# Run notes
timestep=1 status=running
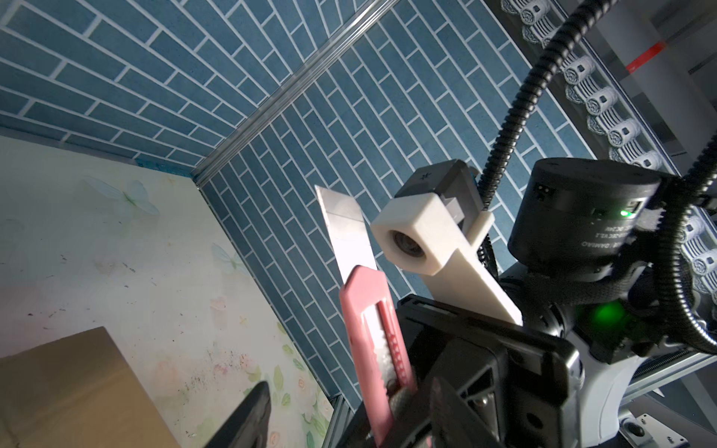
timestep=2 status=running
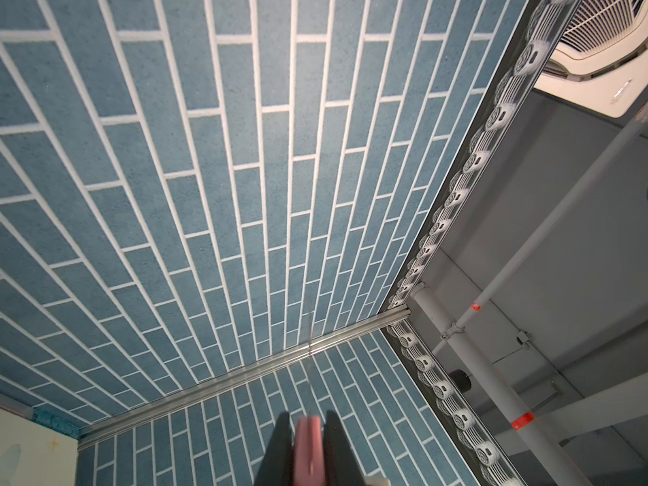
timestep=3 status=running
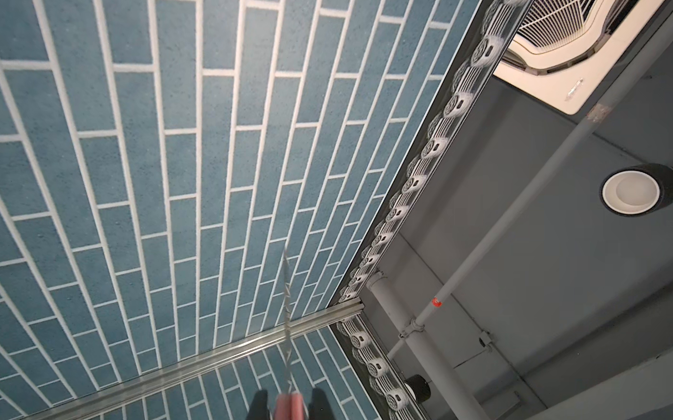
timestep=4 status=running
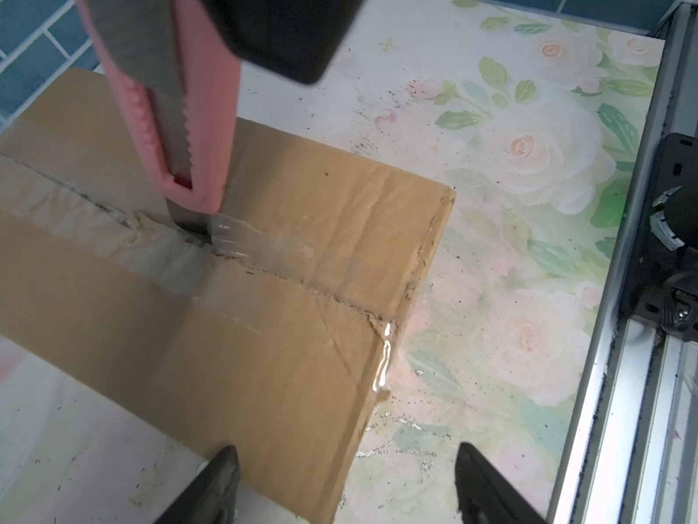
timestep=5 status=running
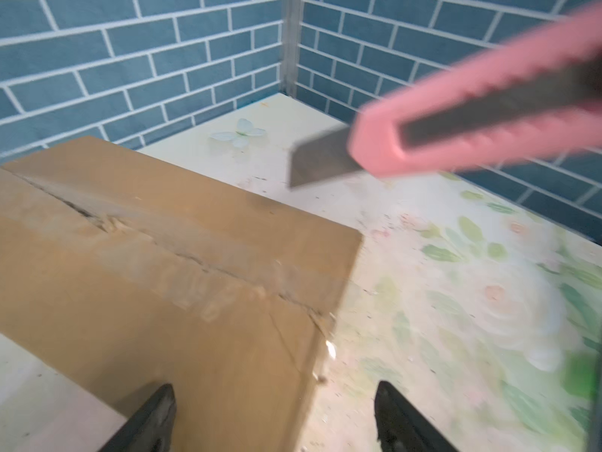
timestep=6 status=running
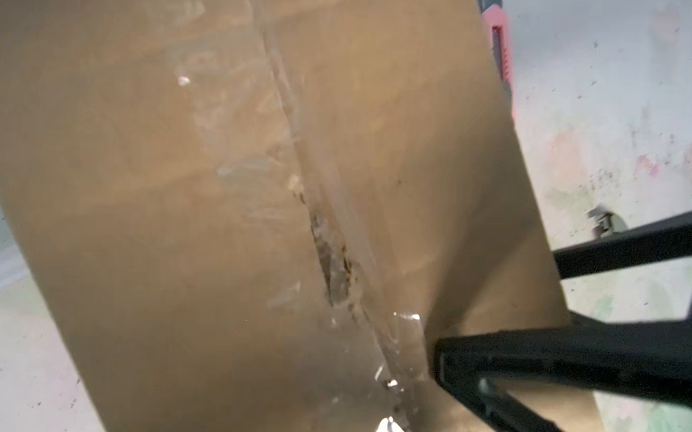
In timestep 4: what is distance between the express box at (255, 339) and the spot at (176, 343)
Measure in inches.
1.3 inches.
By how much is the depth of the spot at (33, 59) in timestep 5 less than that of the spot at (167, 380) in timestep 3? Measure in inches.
12.7 inches.
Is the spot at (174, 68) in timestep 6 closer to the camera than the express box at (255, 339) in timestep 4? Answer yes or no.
Yes.
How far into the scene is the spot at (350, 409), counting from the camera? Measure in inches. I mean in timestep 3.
29.9 inches.
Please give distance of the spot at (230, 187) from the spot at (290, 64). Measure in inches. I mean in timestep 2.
6.1 inches.
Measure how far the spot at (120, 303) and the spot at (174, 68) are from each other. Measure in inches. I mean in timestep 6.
2.0 inches.
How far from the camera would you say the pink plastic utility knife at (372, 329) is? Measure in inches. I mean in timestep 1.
4.4 inches.
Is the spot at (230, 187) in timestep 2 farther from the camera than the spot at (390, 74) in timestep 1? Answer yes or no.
No.
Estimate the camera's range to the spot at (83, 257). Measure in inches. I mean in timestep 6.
2.9 inches.
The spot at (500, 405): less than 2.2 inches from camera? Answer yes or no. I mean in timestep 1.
No.
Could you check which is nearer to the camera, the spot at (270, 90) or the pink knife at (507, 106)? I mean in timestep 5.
The pink knife at (507, 106).
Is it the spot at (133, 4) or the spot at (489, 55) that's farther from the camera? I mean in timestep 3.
The spot at (489, 55).
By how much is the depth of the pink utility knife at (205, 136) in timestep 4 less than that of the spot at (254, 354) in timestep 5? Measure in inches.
1.0 inches.
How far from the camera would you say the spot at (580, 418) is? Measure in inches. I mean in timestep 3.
74.2 inches.
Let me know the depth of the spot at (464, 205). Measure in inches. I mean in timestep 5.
18.8 inches.
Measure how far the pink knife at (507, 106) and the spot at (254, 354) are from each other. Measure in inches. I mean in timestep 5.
4.2 inches.
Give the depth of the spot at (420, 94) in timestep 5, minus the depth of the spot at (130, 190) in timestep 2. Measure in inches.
-9.1 inches.
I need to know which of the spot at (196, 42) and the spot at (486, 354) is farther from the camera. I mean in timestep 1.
The spot at (196, 42).
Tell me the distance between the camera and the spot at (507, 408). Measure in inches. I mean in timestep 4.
9.4 inches.
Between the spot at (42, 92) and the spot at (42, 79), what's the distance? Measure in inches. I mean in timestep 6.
0.1 inches.
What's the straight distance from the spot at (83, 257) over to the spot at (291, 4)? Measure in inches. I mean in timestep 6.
3.1 inches.
